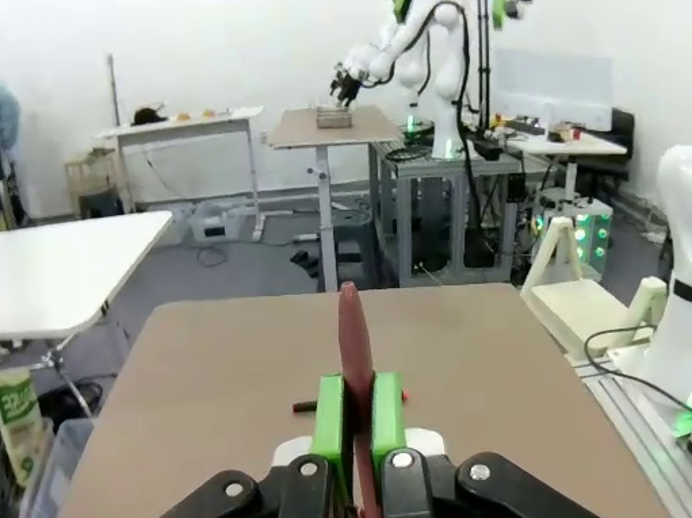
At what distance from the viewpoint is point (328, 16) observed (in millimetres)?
3801

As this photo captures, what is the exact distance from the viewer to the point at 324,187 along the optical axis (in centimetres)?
240.8

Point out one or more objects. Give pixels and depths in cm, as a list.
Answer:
- dark reddish pencil (355,340): 14.3 cm

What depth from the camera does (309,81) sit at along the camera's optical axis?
4.01m

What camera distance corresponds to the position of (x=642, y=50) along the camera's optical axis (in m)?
3.08

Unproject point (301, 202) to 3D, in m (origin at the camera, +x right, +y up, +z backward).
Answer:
(-0.396, 0.504, -4.325)

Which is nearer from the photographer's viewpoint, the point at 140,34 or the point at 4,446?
the point at 4,446

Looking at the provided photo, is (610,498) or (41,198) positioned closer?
(610,498)

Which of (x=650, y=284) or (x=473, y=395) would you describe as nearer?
(x=473, y=395)

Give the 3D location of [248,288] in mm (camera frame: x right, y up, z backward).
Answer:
(-593, -179, -2944)

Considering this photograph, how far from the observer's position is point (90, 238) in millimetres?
1097

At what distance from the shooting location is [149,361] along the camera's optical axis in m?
0.63

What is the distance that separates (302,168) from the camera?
432.8cm

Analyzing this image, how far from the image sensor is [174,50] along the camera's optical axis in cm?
377.5

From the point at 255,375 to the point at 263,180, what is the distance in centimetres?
387.1

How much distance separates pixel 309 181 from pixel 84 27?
252.7 cm

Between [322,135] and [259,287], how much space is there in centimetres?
107.7

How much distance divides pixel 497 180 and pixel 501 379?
2077mm
